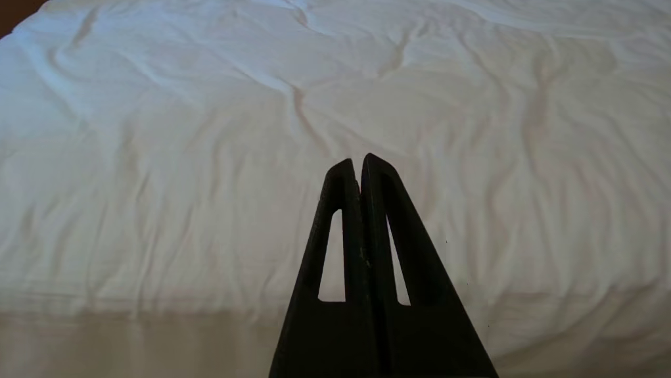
The spot at pixel (620,168) closer than the spot at pixel (248,100)? Answer yes or no.
Answer: Yes
How far is the spot at pixel (15,152) from me, looking through this camera? (in cm) Digits only.
Answer: 44.8
Find the distance between the spot at pixel (239,363) and the camera. (in cm) Digits only.
Answer: 40.1
Judging from the image, how far is the spot at pixel (280,183) from the spot at pixel (248,100)? (in cm) Digits only.
Answer: 15.9
Compute the depth of the spot at pixel (75,64) in camera coordinates. (in cm) Digits only.
Answer: 60.3
How much distance separates the camera from the spot at pixel (222,136)? (in cm) Digits only.
Answer: 47.0
Say the depth of the spot at pixel (280,183). (in cm) Digits only.
Answer: 41.8
